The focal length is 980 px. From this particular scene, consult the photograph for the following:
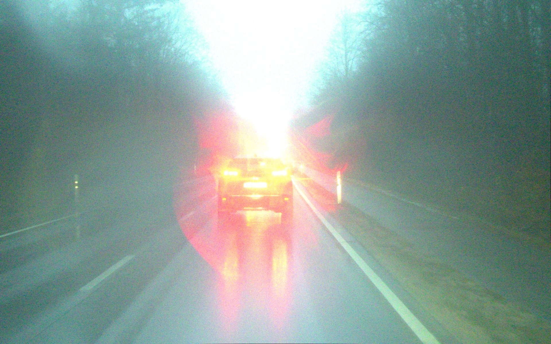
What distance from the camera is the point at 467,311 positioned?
9935 millimetres

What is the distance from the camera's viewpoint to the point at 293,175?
21708 millimetres

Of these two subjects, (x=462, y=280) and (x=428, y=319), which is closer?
(x=428, y=319)

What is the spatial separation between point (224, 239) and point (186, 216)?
0.99m

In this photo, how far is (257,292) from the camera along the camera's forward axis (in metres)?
21.5

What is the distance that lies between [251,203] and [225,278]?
1745 mm

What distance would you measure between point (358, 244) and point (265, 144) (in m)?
5.58

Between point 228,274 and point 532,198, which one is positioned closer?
point 228,274

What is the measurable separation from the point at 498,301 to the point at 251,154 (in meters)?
11.3

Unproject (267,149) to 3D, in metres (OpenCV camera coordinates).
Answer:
(-0.14, -0.41, 21.66)

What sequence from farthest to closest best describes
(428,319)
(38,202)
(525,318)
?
(38,202) > (525,318) > (428,319)

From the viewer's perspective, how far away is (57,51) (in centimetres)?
4851

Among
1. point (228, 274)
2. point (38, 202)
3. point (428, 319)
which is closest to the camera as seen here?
point (428, 319)

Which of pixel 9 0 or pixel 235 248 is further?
pixel 9 0

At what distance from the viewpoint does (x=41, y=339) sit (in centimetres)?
817

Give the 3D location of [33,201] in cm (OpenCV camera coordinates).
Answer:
(-1047, 142, 4285)

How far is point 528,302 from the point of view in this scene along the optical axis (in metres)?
10.6

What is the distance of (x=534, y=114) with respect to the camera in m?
38.8

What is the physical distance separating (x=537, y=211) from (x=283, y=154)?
1339 cm

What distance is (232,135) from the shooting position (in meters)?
21.7

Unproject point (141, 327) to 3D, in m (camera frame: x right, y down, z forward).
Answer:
(-1.16, 1.39, 8.64)

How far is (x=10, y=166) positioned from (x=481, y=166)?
68.8 ft

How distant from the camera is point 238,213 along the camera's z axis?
2163 centimetres
